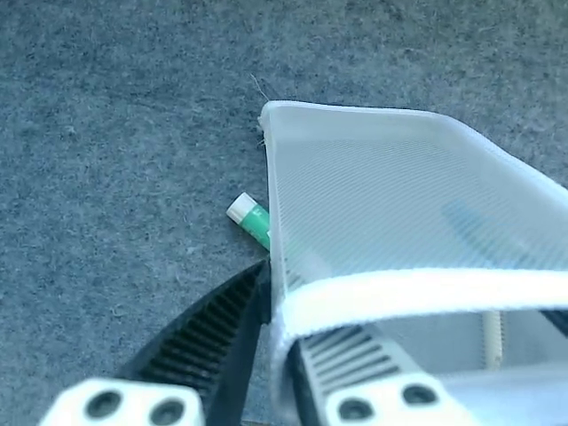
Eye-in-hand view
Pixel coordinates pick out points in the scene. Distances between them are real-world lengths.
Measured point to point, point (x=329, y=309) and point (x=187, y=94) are 233 millimeters apart.
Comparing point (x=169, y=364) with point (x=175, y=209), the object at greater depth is point (x=175, y=209).
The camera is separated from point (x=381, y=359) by 87 millimeters.
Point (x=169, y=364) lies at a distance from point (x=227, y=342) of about 15 millimeters.
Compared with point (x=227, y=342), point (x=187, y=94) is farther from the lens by 192 millimeters.
